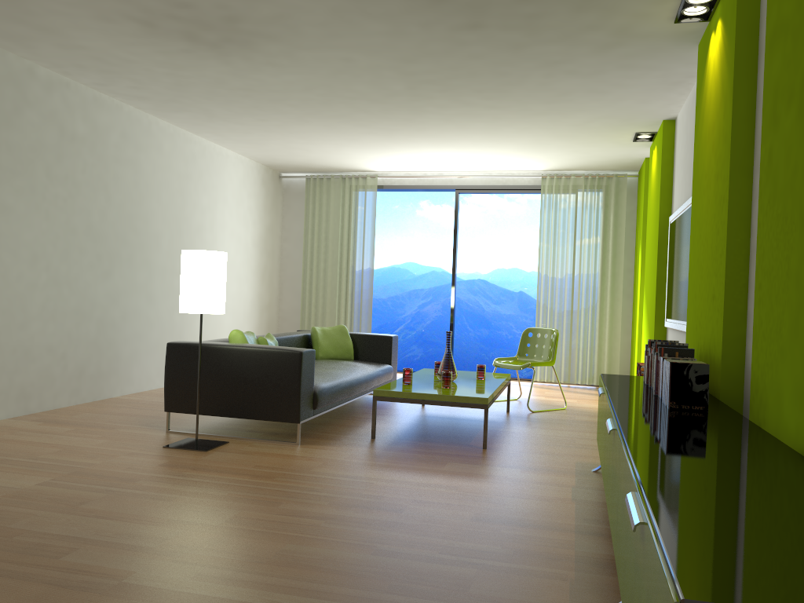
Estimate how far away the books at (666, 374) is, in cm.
322.0
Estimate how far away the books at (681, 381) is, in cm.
306.2
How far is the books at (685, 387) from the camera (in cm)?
292.4
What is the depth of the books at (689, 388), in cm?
289.4
